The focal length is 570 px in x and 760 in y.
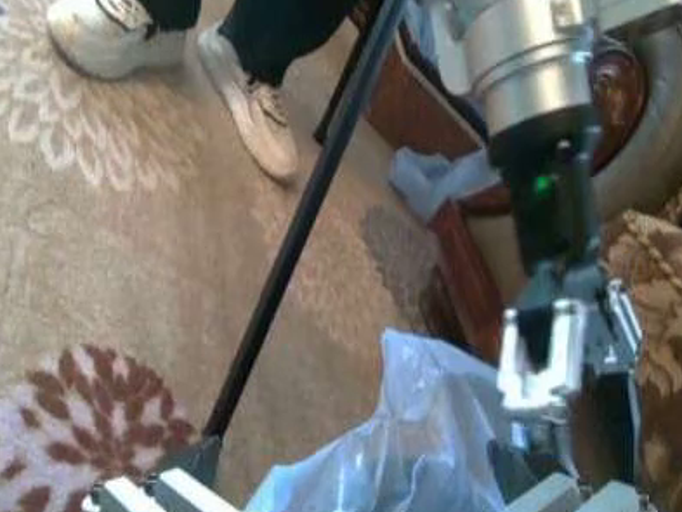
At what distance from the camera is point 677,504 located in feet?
2.28

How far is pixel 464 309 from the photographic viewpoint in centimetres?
109.7

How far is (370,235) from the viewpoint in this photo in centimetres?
126.4

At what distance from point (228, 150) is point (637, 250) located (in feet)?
2.22

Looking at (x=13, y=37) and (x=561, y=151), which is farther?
(x=13, y=37)

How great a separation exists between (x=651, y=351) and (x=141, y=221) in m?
0.69

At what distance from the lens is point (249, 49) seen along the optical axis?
3.489ft

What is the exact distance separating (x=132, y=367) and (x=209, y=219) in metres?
0.29

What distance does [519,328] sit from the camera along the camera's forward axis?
33.8cm

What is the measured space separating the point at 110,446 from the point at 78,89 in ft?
1.44

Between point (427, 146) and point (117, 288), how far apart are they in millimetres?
1213

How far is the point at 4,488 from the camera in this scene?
444 millimetres

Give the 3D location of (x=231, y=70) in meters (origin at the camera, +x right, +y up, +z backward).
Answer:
(-0.212, 0.268, -1.091)

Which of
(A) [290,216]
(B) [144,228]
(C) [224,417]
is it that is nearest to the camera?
(C) [224,417]

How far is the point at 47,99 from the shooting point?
0.74 metres

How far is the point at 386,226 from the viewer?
1354 millimetres

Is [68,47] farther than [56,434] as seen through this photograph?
Yes

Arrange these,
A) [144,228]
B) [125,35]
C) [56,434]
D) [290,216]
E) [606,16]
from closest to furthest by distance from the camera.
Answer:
1. [606,16]
2. [56,434]
3. [144,228]
4. [125,35]
5. [290,216]

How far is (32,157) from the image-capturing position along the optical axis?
0.66 metres

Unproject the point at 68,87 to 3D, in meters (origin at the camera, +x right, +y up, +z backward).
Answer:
(-0.385, 0.178, -0.786)

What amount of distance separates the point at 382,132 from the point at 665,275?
0.99 meters

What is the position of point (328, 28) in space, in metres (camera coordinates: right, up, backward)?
(-0.023, 0.314, -1.050)

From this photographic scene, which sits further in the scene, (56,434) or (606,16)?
(56,434)
